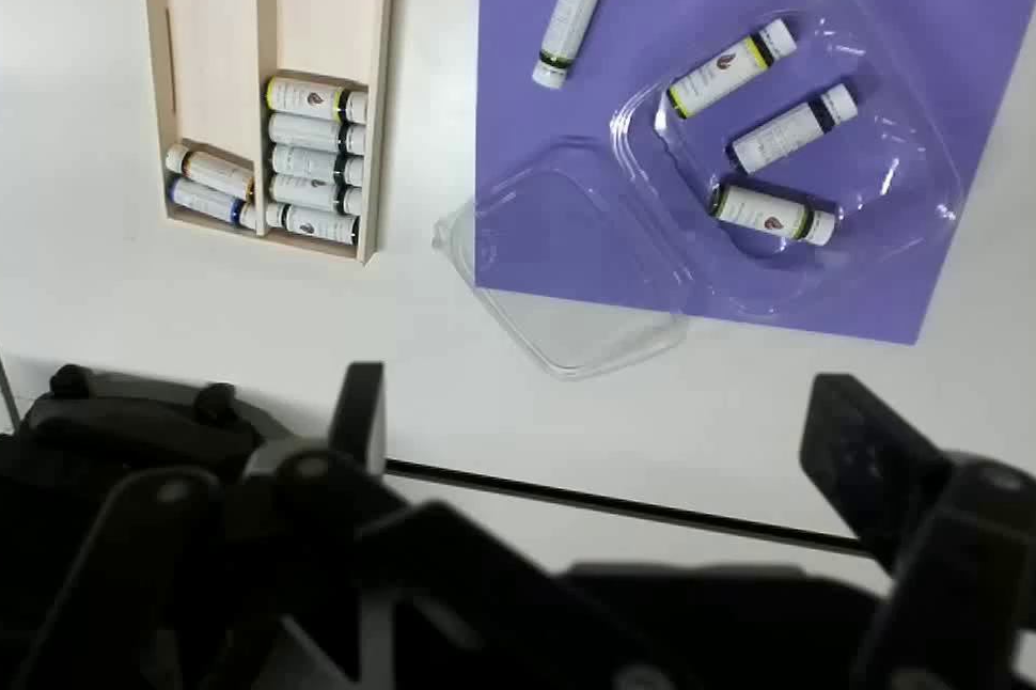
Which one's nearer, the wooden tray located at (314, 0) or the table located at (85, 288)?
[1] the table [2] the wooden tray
[2]
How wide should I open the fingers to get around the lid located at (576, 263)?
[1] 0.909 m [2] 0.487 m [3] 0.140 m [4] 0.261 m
[3]
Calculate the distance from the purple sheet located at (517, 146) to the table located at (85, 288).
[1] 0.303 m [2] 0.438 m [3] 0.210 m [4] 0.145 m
[2]
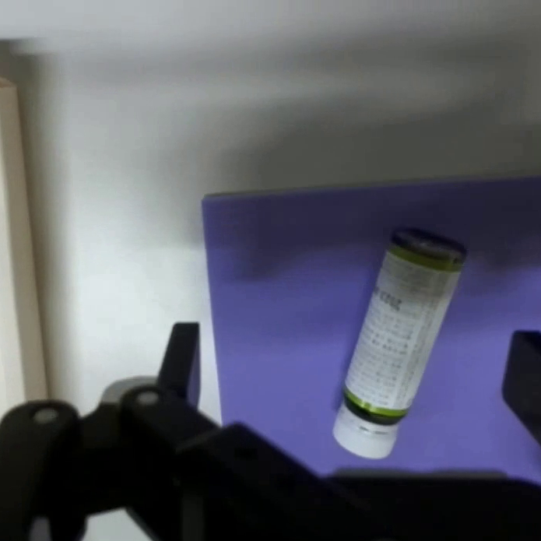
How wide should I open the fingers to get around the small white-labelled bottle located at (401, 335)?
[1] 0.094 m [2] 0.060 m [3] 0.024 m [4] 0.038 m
[3]
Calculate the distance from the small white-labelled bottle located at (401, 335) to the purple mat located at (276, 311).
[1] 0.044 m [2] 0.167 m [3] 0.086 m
[1]
